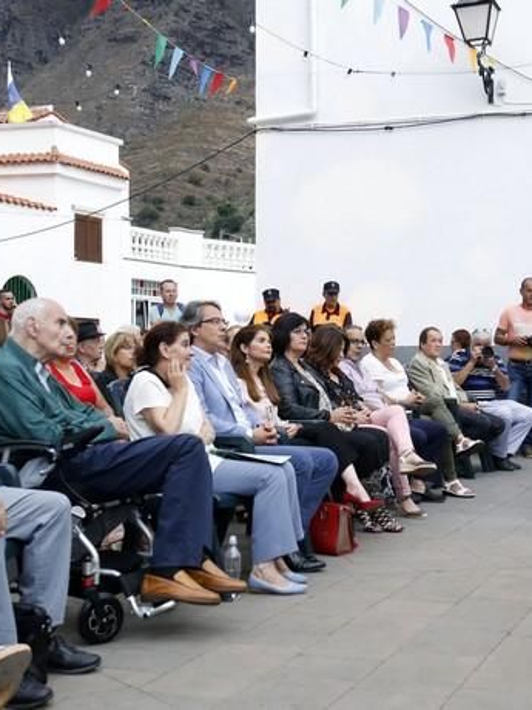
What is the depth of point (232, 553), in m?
5.82
